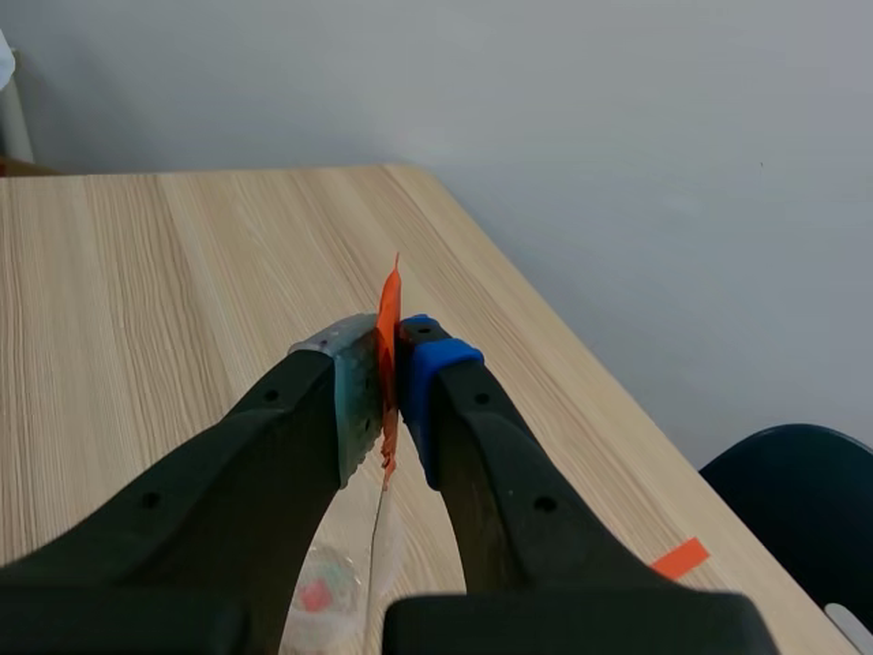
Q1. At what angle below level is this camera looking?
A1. 42 deg

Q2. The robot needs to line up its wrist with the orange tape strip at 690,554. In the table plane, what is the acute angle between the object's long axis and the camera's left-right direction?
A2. 28 deg

